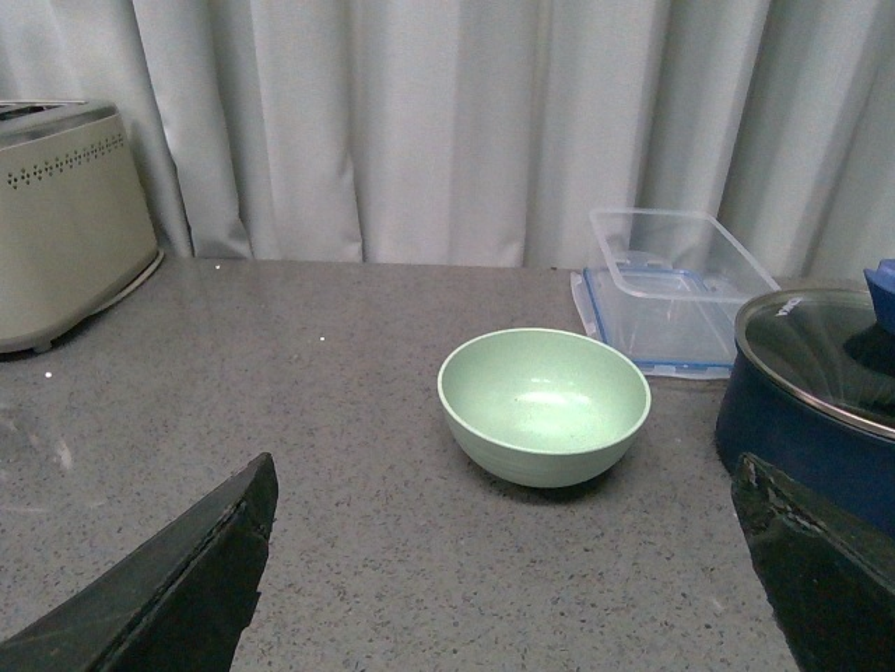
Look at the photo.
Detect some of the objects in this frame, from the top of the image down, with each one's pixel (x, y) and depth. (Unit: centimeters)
- gray curtain: [462, 132], 58.9 cm
- beige toaster: [77, 234], 53.0 cm
- clear plastic container: [663, 289], 60.6 cm
- light green bowl: [536, 408], 41.6 cm
- dark blue pot: [853, 468], 29.0 cm

